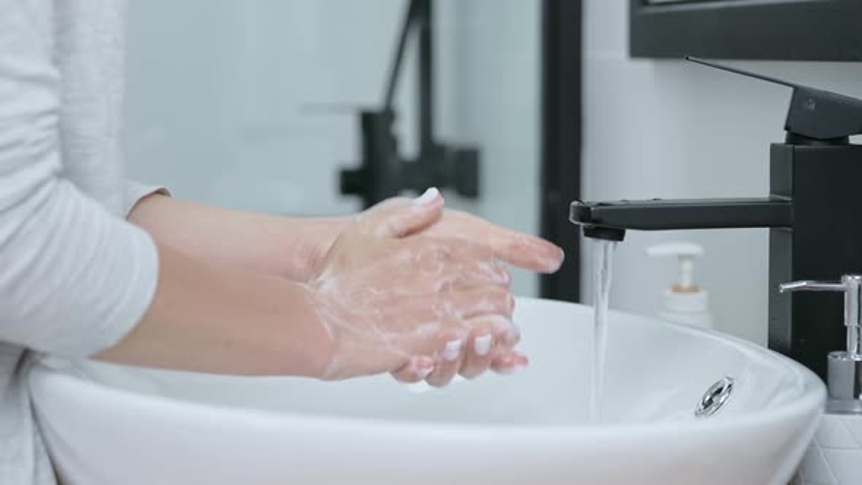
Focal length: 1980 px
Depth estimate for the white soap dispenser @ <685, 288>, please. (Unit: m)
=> 1.596 metres
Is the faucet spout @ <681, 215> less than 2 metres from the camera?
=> Yes
